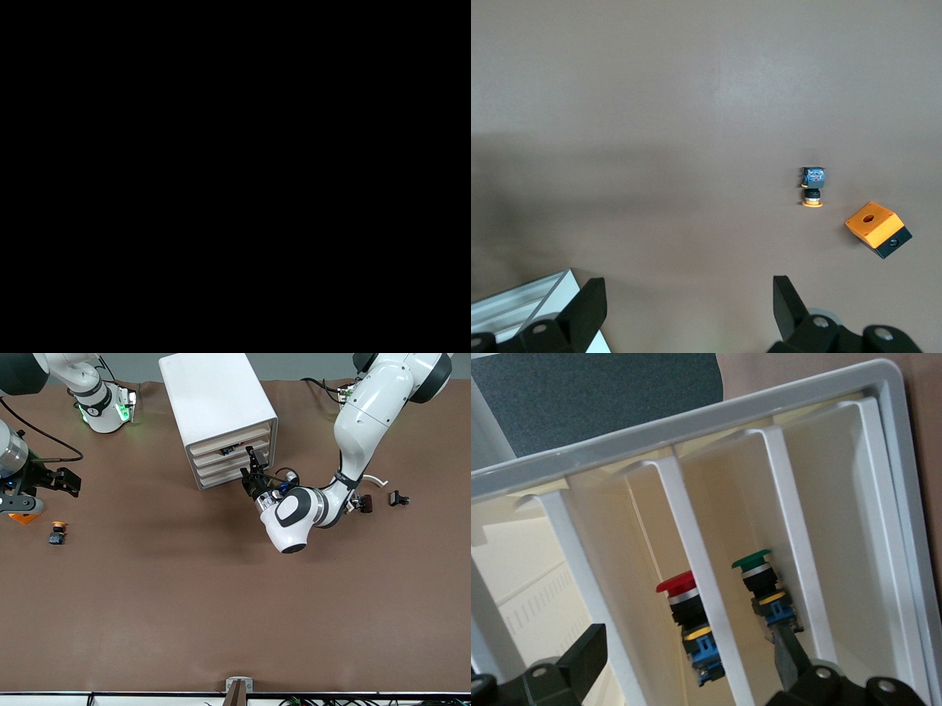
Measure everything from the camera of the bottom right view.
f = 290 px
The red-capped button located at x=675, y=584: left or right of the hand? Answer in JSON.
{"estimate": "left"}
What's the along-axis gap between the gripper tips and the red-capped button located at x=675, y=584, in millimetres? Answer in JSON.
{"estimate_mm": 42}
